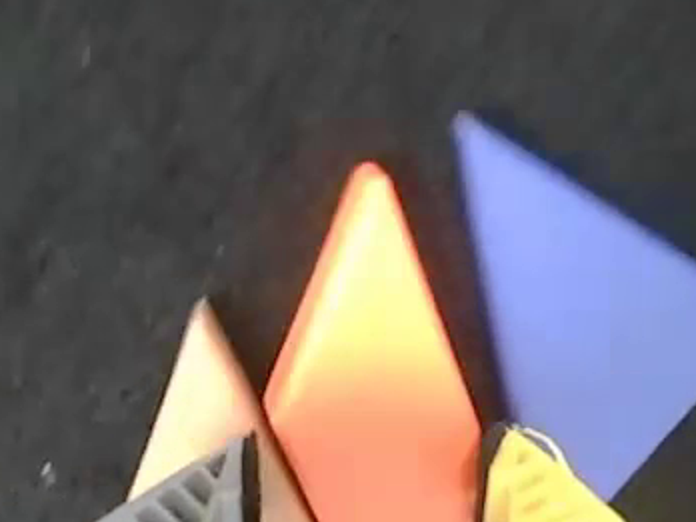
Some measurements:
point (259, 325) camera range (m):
0.12
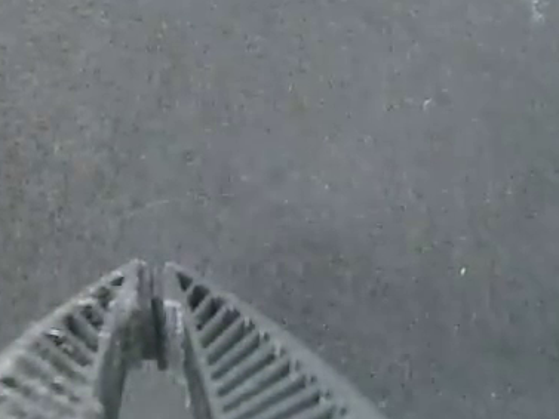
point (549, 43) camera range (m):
0.21
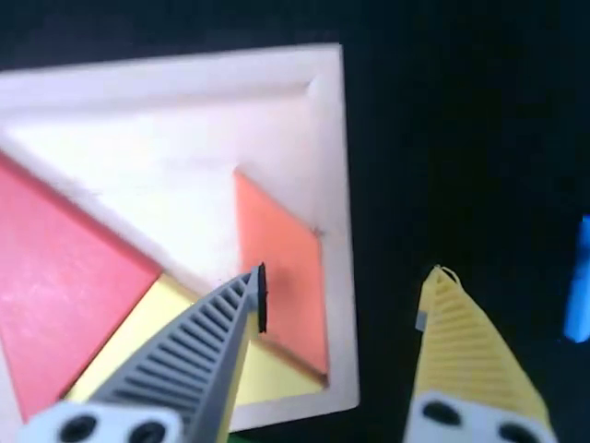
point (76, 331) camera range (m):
0.13
